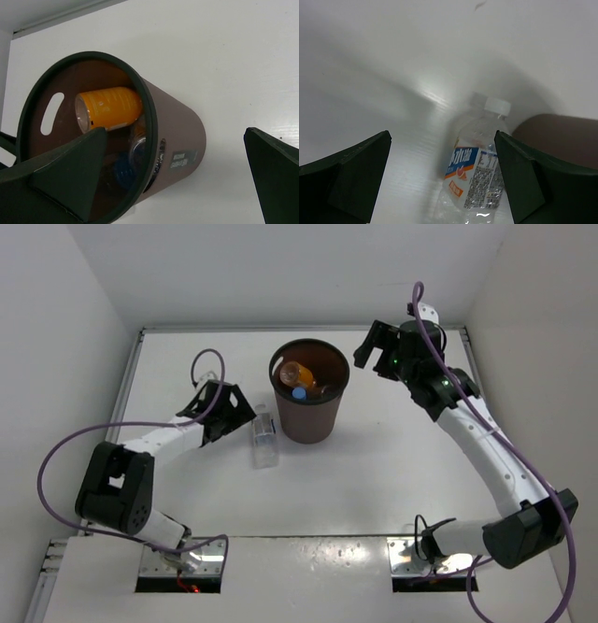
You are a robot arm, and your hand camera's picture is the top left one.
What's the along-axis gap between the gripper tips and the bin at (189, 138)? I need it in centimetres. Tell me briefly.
Close to 10.1 cm.
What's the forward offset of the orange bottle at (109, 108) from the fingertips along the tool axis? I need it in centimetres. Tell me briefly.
Approx. 12.3 cm.
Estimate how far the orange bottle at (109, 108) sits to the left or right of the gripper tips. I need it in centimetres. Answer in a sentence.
I'd say 9.3 cm left.
